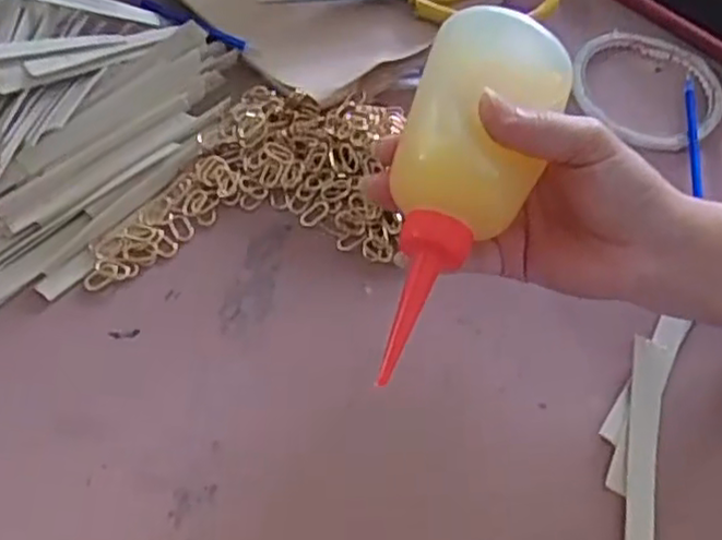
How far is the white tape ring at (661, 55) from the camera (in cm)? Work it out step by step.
Edges: (572, 92), (721, 92)
True span: about 9.4 cm
Apparent span = 721 - 572 = 149 px
Focal length: about 770 px
Depth = focal length * true span / apparent span = 770 * 9.4 / 149 = 48.6 cm
